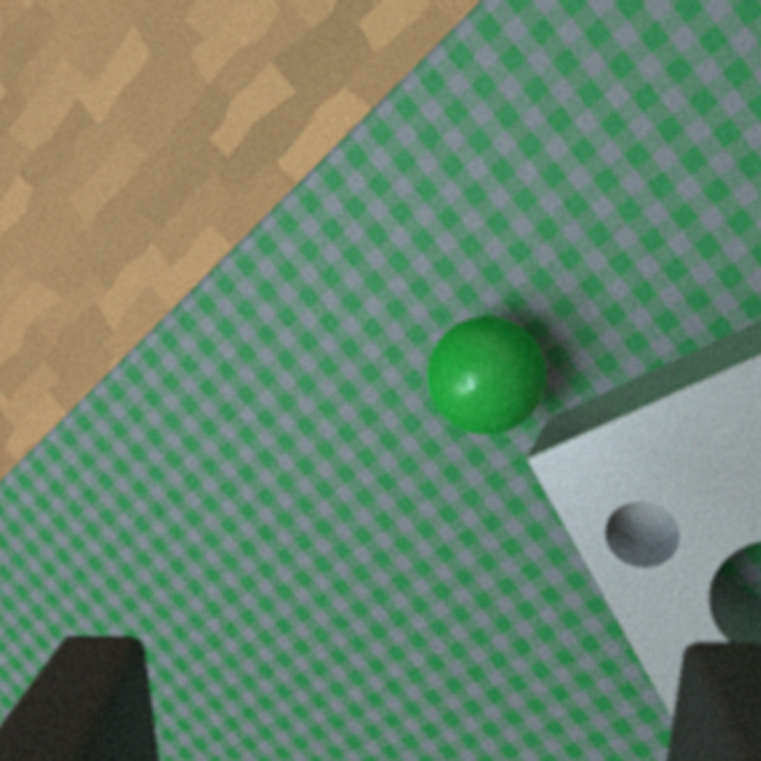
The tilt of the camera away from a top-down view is 26 degrees.
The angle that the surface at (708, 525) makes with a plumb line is 90 degrees.
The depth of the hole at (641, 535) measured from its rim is 0.017 meters.
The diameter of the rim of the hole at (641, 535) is 0.023 meters.
